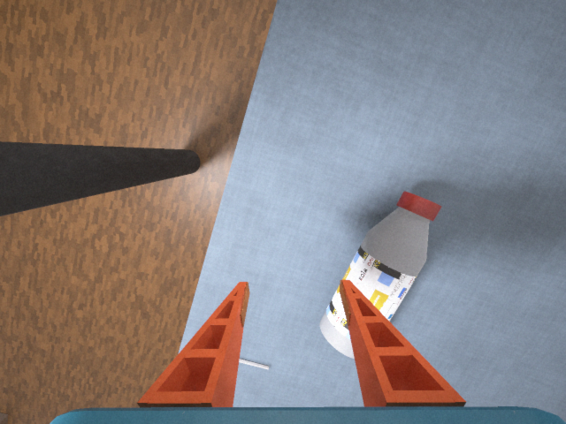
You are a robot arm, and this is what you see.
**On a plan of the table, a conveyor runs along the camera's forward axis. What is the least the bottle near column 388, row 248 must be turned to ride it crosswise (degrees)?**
Roughly 67 deg

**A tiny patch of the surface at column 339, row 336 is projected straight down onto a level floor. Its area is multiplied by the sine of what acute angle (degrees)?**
Roughly 51 deg

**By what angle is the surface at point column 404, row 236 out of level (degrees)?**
Roughly 34 deg

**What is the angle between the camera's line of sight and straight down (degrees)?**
Roughly 14 deg

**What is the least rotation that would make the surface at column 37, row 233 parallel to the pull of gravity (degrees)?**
Roughly 90 deg

